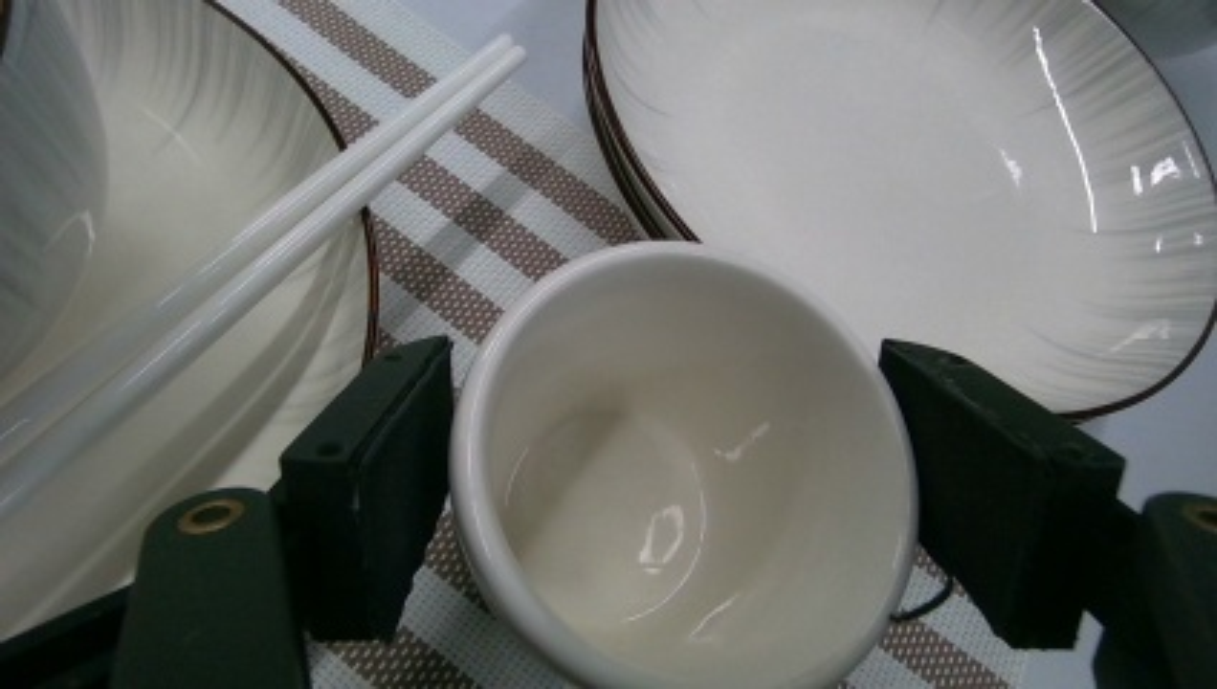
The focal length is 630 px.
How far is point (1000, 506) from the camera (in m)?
0.071
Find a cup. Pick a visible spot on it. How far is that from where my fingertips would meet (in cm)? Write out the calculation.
Where the fingertips would meet: at (661, 386), depth ≈ 11.4 cm
Cup: at (687, 466), depth ≈ 11.4 cm
Forward = object depth − fingertip depth = 11.4 − 11.4 = 0.0 cm
Right of the fingertips ≈ 0.5 cm
Down from the fingertips ≈ 1.5 cm
Distance = √(forward² + right² + down²) = √(0.0² + 0.5² + 1.5²) = 1.6 cm
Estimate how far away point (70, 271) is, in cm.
9.7
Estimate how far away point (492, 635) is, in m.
0.127
